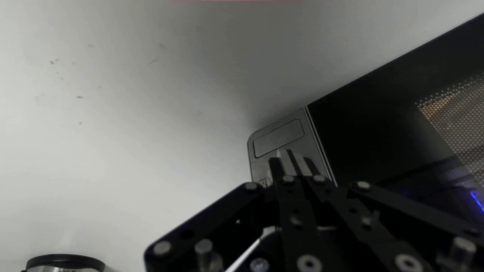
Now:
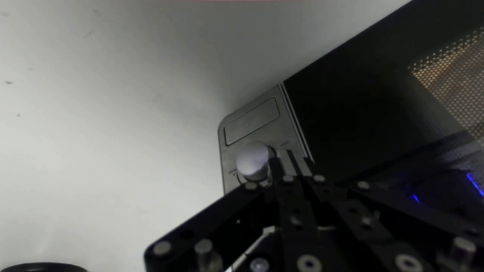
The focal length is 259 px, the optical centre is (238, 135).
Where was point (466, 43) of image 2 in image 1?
[463, 87]
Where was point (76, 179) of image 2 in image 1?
[115, 179]
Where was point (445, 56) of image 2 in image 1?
[445, 96]
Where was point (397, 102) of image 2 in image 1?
[405, 131]
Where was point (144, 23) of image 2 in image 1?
[198, 55]
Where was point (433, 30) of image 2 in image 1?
[436, 73]
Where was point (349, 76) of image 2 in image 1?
[365, 106]
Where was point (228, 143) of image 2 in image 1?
[257, 156]
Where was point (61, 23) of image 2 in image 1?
[132, 54]
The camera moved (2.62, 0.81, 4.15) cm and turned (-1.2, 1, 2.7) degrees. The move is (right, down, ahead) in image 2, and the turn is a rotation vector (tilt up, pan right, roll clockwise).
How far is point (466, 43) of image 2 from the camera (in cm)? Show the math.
Match in image 1: (463, 87)
Lens distortion: small
Without the rotation = (463, 87) rotated by (1.2, -1, -2.7) degrees = (454, 72)
Shift in y = 72 − 43 = 29 px
Pixels from centre = 72 − 135 = -63 px
Depth = (focal length × move down − pixels from centre × move ahead) ÷ shift = (259 × 0.81 − (-63) × 4.15) ÷ 29 = (209.79 − (-261.45)) ÷ 29 = 471.24 ÷ 29 = 16.2 cm
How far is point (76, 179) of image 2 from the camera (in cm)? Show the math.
Match in image 1: (115, 179)
Lens distortion: small
Without the rotation = (115, 179) rotated by (1.2, -1, -2.7) degrees = (112, 180)
Shift in x = 112 − 76 = 36 px
Pixels from centre = 112 − 238 = -126 px
Depth = (focal length × move right − pixels from centre × move ahead) ÷ shift = (259 × 2.62 − (-126) × 4.15) ÷ 36 = (678.58 − (-522.9)) ÷ 36 = 1201.48 ÷ 36 = 33.4 cm
